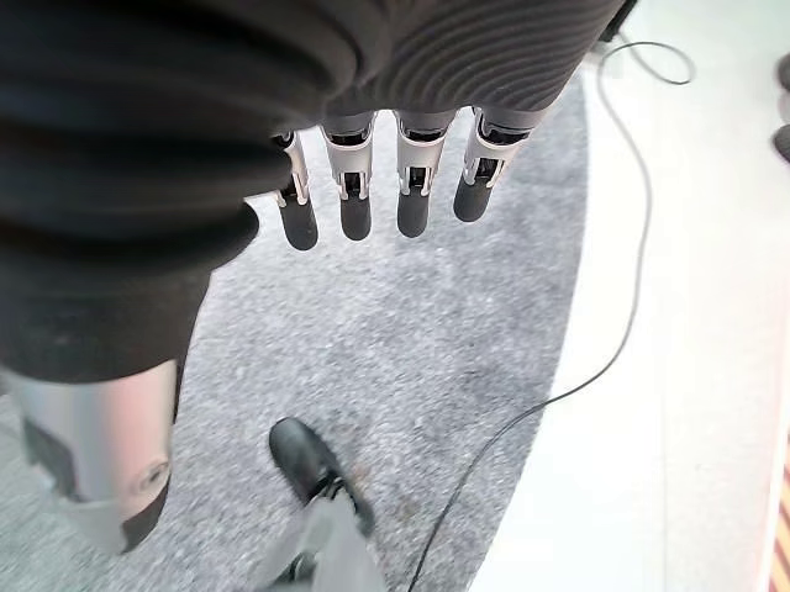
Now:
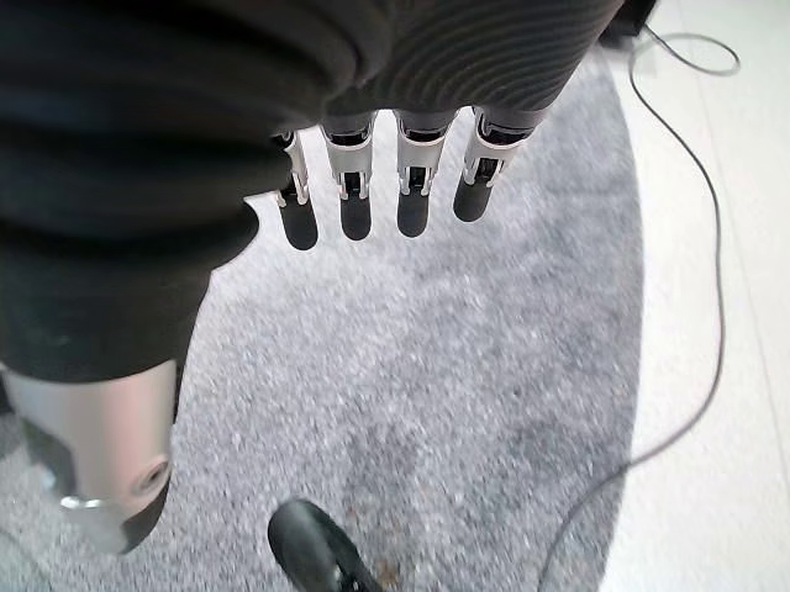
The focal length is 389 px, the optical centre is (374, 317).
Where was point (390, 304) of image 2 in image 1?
[373, 267]
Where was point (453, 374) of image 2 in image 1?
[421, 328]
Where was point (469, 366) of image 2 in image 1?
[435, 323]
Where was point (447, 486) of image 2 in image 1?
[410, 412]
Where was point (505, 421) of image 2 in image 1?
[459, 365]
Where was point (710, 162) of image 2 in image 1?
[650, 161]
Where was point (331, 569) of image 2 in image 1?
[317, 467]
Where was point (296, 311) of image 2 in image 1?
[292, 268]
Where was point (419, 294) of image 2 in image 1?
[398, 261]
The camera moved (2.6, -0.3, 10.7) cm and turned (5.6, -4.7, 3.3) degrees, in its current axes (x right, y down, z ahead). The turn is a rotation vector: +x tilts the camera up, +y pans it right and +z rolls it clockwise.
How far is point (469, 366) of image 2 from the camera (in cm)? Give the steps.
In image 1: (435, 323)
Lens distortion: small
Corrected for the turn = (435, 323) rotated by (-5.6, 4.7, -3.3) degrees = (470, 357)
Shift in y = 357 - 366 = -9 px, too small to triangulate
Depth ≈ 54.5 cm
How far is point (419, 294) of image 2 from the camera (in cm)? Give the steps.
In image 1: (398, 261)
Lens distortion: small
Corrected for the turn = (398, 261) rotated by (-5.6, 4.7, -3.3) degrees = (428, 297)
Shift in x = 428 - 419 = 9 px, too small to triangulate
Depth ≈ 59.6 cm
